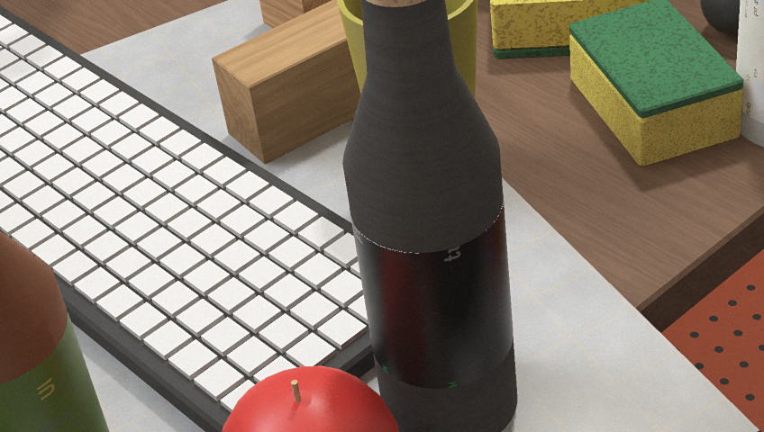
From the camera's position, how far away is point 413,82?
51.1 cm

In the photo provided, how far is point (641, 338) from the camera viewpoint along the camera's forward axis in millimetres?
656

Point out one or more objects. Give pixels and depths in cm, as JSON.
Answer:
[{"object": "block", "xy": [288, 84], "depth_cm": 76.4}]

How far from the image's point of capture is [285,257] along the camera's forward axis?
0.699 metres

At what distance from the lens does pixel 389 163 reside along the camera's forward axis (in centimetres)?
52.6

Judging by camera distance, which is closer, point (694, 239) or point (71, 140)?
point (694, 239)

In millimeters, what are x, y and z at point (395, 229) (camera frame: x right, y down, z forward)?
(5, 5, 539)

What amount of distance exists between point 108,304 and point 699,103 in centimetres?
30.9

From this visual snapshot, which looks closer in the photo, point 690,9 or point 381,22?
point 381,22

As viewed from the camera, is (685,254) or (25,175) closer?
(685,254)

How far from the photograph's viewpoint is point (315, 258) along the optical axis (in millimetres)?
696

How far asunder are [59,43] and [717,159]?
394 millimetres

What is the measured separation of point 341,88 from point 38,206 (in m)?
0.172

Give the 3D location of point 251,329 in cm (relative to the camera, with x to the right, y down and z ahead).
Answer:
(-6.0, 5.2, 66.6)

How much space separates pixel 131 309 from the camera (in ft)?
2.247

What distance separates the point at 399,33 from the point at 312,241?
224mm

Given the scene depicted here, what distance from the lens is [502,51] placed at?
831mm

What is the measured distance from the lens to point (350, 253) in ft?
2.283
